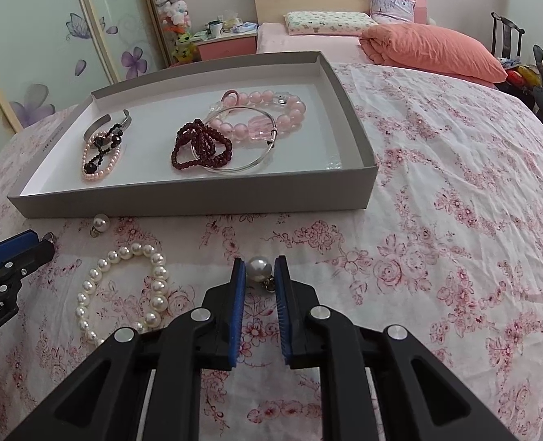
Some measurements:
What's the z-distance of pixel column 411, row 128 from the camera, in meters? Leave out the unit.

0.195

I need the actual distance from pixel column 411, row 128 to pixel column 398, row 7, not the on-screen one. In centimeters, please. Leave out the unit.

207.8

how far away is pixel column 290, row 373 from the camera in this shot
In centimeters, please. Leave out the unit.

10.0

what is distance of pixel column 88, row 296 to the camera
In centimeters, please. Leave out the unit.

12.6

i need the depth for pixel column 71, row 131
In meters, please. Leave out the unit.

0.237

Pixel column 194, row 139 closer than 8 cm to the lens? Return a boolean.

False

